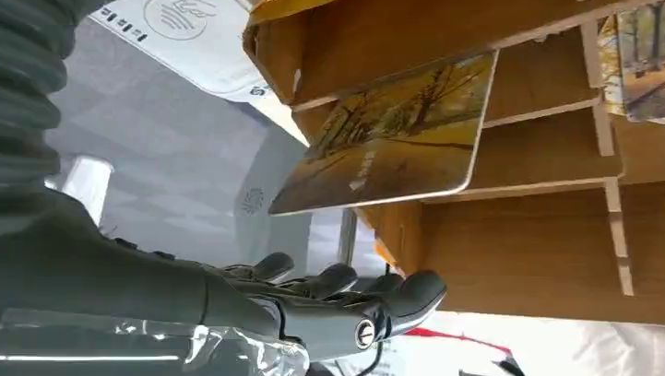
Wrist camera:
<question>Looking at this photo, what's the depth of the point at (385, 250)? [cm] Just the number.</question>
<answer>20.2</answer>
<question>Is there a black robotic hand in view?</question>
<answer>Yes, there is.</answer>
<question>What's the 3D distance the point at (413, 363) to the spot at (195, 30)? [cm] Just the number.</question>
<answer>552.0</answer>
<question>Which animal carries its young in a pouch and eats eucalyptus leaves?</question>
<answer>The koala.</answer>
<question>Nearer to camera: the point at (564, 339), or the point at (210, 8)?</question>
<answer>point at (210, 8)</answer>
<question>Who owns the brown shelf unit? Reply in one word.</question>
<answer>Unknown</answer>
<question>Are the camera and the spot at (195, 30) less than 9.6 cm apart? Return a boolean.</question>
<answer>False</answer>
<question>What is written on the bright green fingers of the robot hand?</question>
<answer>The fingers are black, not green.</answer>
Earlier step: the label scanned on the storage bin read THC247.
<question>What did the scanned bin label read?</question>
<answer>THC247</answer>
